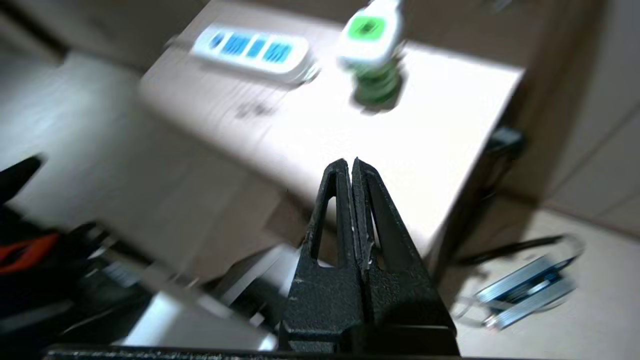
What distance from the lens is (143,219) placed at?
133.5 cm

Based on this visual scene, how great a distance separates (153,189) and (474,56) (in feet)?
4.559

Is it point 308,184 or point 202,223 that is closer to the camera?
point 308,184

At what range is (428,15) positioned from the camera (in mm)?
400

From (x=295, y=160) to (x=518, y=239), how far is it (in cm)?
81.4

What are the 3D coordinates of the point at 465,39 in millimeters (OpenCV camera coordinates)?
(164, -163, 367)

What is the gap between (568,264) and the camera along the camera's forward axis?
85.1cm

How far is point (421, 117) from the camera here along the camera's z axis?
33.8cm

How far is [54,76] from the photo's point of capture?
209.4 centimetres

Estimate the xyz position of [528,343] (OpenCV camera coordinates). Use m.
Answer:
(0.526, 0.413, 0.815)

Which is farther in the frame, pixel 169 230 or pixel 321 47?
pixel 169 230

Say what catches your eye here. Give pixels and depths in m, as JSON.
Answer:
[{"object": "strip", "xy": [252, 48], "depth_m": 0.409}]

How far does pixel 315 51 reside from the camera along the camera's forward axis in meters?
0.428

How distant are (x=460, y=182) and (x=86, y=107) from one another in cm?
220.6

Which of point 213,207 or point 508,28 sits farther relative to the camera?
point 213,207

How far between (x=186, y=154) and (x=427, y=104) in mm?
1307

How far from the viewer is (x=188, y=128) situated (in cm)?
45.1

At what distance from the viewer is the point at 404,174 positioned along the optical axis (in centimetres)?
31.3
